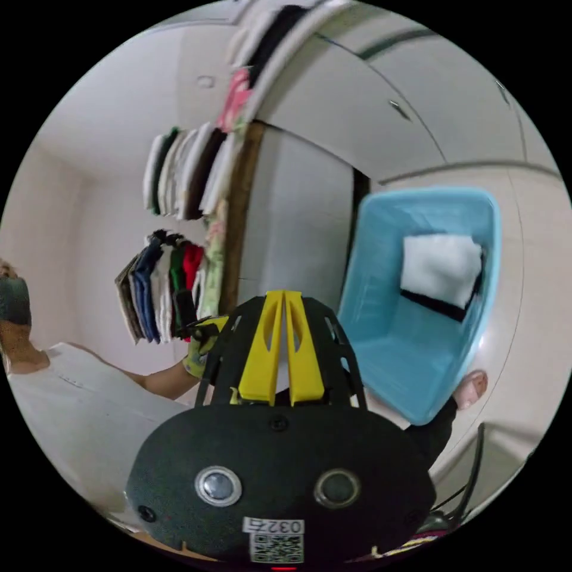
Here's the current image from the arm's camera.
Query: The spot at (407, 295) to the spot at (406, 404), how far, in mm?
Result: Roughly 420 millimeters.
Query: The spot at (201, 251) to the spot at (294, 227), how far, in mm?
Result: Roughly 337 millimeters.
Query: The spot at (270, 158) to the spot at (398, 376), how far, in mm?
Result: Roughly 877 millimeters.
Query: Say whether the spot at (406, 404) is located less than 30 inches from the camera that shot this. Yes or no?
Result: Yes.
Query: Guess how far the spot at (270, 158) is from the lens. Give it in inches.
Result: Roughly 18.9 inches.
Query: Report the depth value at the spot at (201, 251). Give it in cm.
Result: Roughly 53.2 centimeters.
